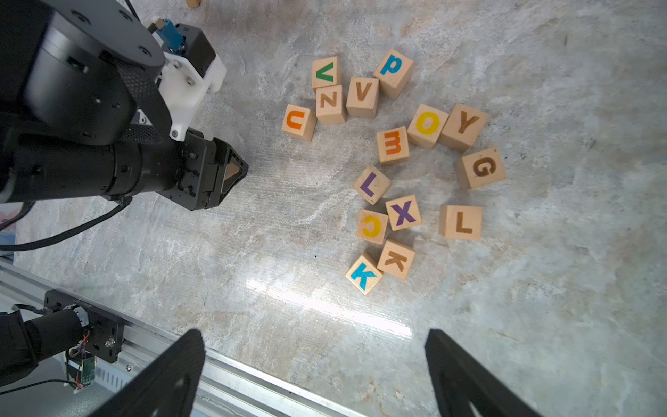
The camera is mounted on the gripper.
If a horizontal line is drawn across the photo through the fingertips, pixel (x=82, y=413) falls below it.
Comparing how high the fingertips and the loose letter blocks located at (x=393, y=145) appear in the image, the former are lower.
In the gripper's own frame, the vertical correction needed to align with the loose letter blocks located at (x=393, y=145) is 4 cm up.
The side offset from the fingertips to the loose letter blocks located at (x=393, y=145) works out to 7 cm right.
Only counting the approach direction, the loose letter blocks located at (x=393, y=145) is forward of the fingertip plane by 18 cm.
